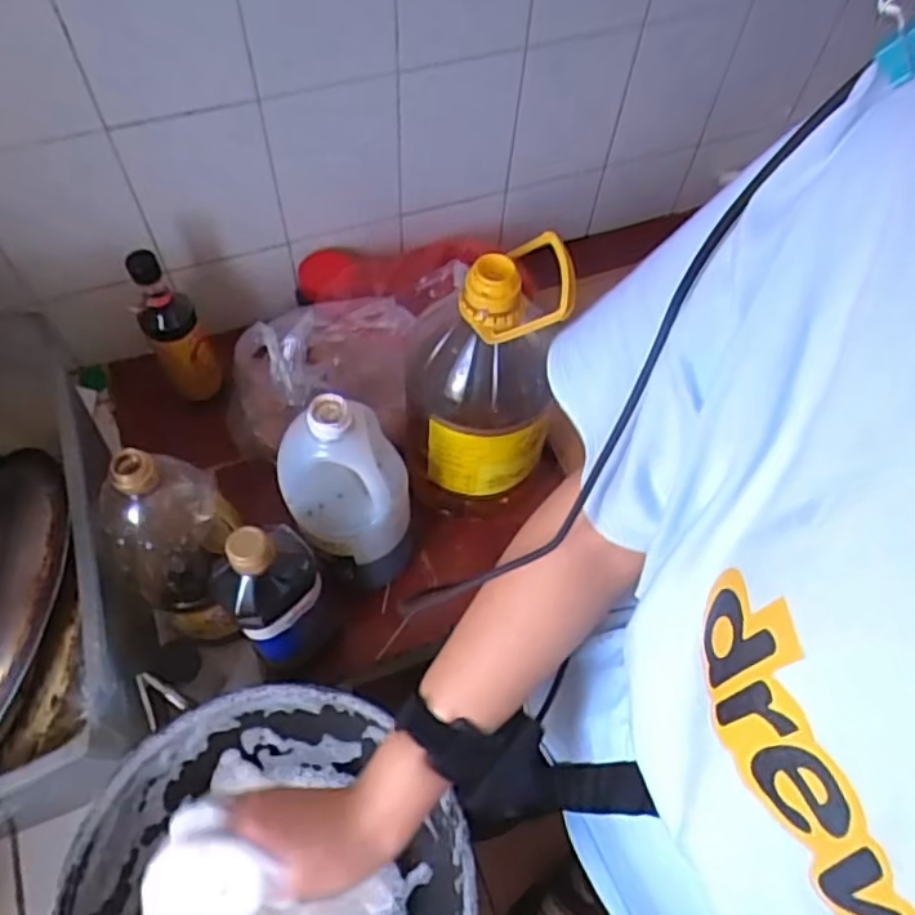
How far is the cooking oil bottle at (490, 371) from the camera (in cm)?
72.1
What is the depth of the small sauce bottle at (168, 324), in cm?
81.1
